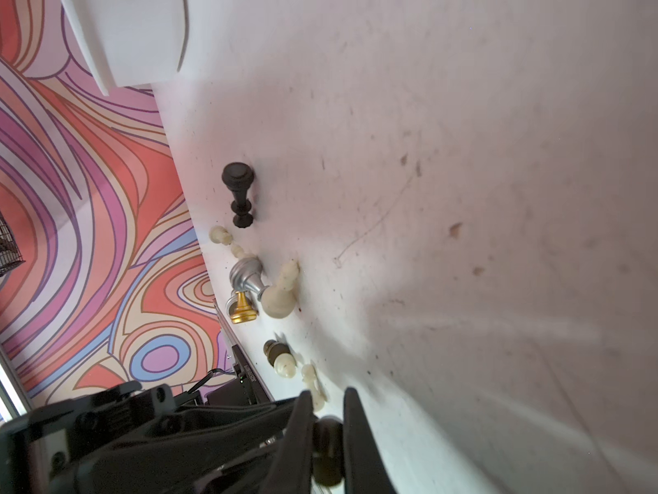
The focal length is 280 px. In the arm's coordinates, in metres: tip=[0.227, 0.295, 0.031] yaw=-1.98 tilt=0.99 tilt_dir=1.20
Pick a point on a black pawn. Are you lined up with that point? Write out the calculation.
Black pawn: pixel (237, 173)
Going straight down, the gripper lands at: (385, 368)
Gap right in the image ≈ -0.115 m
Gap up in the image ≈ 0.047 m
Image right, in the arm's axes = (cos(yaw), sin(yaw)) = (cos(-1.98), sin(-1.98)) = (-0.398, -0.917)
Image up, in the arm's axes = (-sin(yaw), cos(yaw)) = (0.917, -0.398)
Move = gap right × image right + gap up × image up = -0.115 × (-0.398, -0.917) + 0.047 × (0.917, -0.398) = (0.089, 0.087) m
Goal = tip + move = (0.227, 0.295) + (0.089, 0.087) = (0.316, 0.382) m
Distance to move = √(0.089² + 0.087²) = 0.124 m
Lined up (within 0.02 m)? 0.124 ≥ 0.02, so no
